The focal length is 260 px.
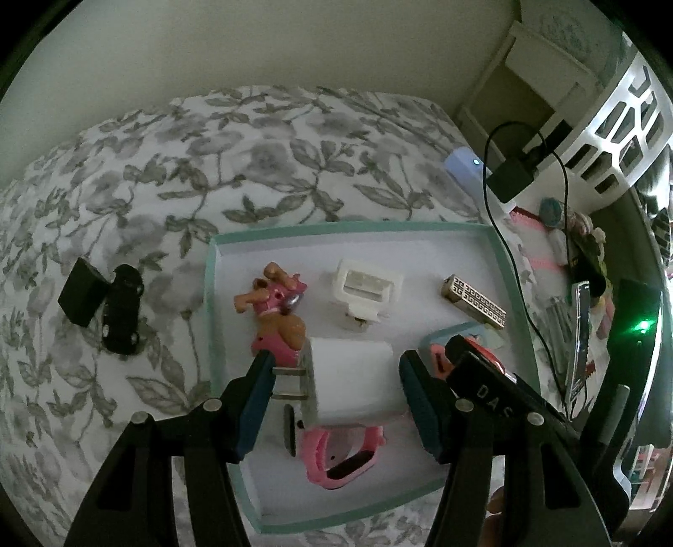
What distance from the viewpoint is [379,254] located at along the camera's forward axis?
0.240 metres

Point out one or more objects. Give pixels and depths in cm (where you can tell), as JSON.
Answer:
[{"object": "black block", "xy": [82, 291]}, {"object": "tray", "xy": [337, 229], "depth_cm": 21.7}, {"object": "white plug adapter", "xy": [351, 381], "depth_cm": 10.5}, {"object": "pink watch", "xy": [343, 457], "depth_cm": 16.0}, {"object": "black toy car", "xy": [123, 308], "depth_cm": 16.0}, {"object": "patterned gold bar", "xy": [474, 301], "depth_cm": 22.9}]

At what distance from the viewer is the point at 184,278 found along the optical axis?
19.9 cm

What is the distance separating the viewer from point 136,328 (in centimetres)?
17.3

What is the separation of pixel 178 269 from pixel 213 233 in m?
0.046

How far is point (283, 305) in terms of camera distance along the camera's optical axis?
0.180 meters

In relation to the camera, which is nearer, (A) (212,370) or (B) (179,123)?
(A) (212,370)

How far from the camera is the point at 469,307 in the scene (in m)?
0.231

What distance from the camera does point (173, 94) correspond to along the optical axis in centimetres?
27.9

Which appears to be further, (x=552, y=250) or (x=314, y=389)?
(x=552, y=250)

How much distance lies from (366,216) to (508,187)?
0.656 feet

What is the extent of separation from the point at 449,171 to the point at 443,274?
0.175 metres

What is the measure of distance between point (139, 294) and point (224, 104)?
11.65 inches

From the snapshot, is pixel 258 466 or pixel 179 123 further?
pixel 179 123

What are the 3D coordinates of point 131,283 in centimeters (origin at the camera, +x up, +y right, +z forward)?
(0.5, -17.6, 17.2)

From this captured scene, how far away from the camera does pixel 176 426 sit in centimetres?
6.4

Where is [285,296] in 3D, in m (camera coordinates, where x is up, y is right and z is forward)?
(-0.005, -0.035, 0.183)

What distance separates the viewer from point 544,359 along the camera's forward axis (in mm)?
249
